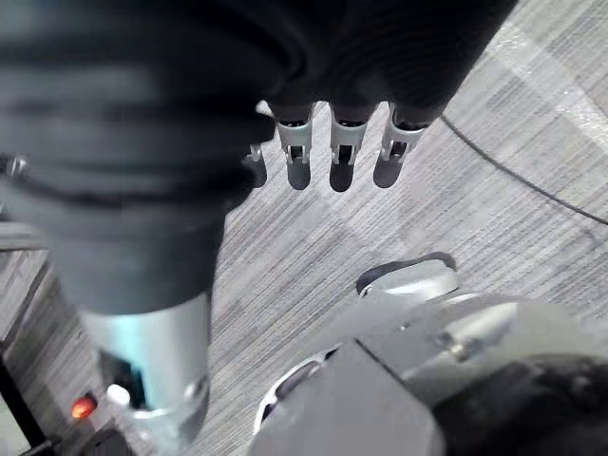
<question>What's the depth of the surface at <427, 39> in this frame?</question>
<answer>2.4 in</answer>
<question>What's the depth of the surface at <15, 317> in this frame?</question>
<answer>35.8 in</answer>
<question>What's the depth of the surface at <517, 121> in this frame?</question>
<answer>19.4 in</answer>
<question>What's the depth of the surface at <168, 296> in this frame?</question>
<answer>2.5 in</answer>
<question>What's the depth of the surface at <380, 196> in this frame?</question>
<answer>22.8 in</answer>
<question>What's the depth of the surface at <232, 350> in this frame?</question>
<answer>27.9 in</answer>
